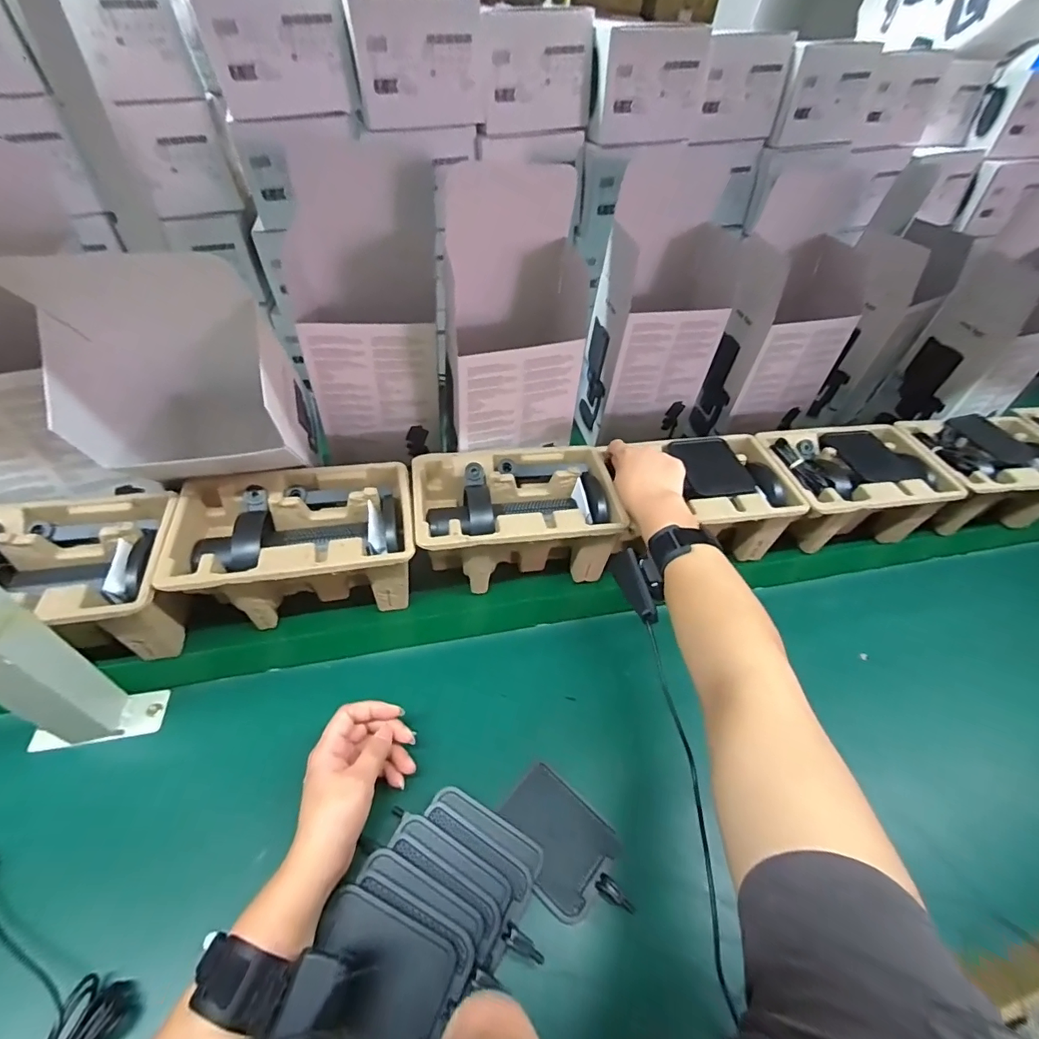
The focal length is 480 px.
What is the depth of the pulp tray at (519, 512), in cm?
57.7
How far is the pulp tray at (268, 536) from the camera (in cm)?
52.3
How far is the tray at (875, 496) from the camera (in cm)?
66.5
